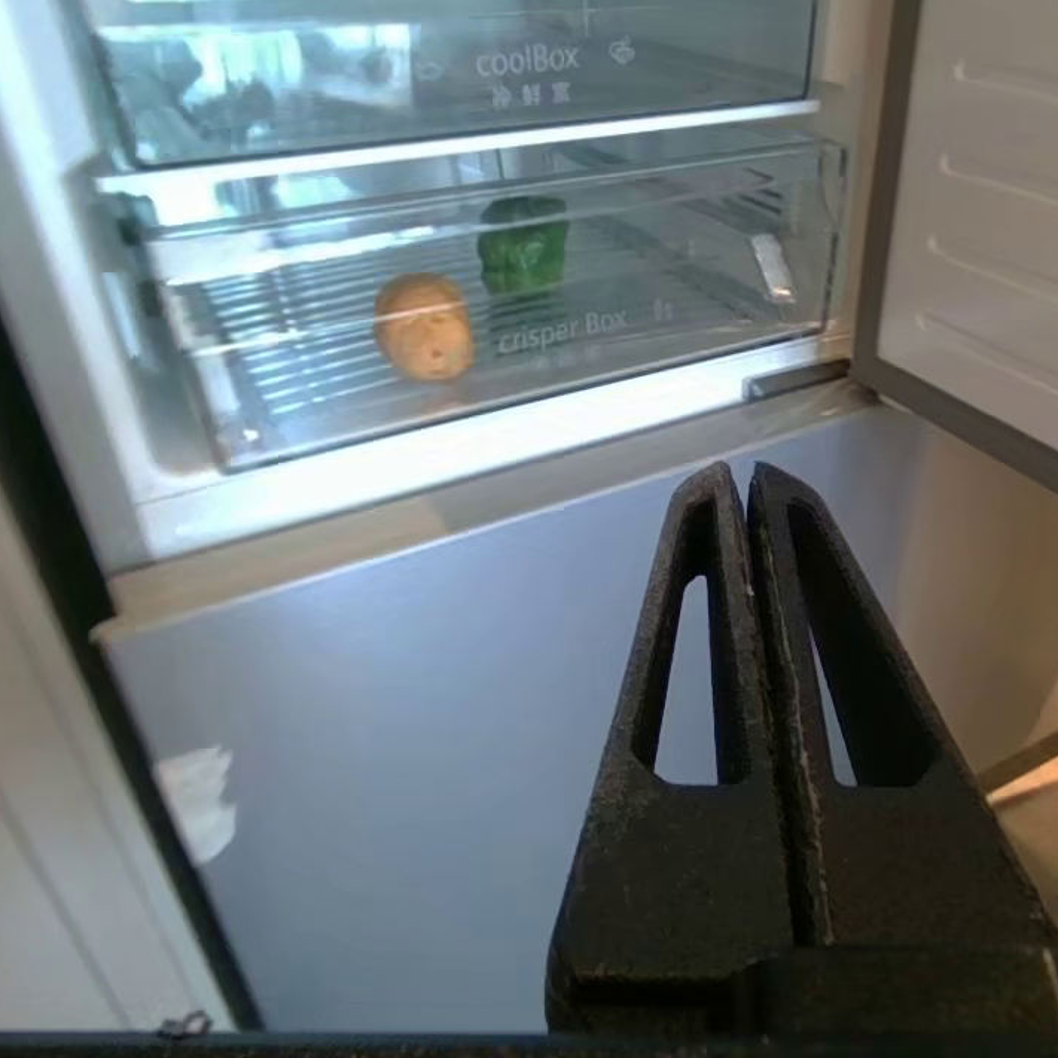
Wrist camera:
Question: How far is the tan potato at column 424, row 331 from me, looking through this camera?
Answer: 62.2 centimeters

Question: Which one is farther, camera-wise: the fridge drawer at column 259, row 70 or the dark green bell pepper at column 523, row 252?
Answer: the dark green bell pepper

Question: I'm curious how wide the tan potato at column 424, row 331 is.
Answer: 6.0 centimeters

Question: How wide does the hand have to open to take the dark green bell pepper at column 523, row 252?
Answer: 5.7 centimeters

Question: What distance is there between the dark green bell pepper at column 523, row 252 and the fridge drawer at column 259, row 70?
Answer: 18.5 centimeters

